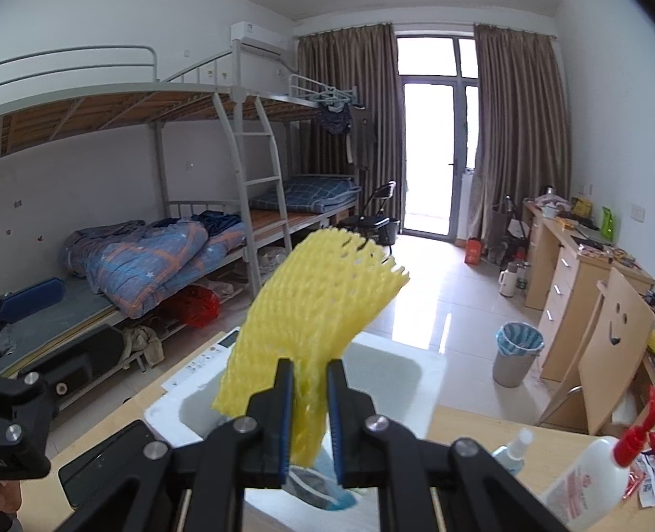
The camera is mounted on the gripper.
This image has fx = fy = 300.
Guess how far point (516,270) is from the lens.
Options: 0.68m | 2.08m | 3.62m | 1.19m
2.08m
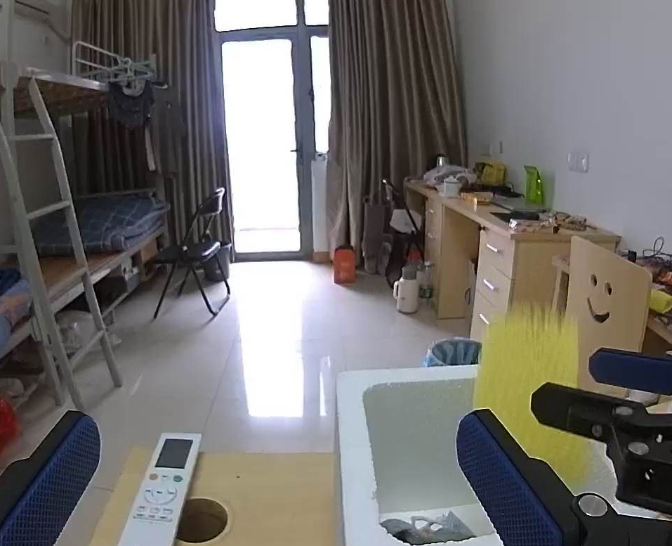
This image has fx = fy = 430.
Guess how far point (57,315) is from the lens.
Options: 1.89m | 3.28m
1.89m
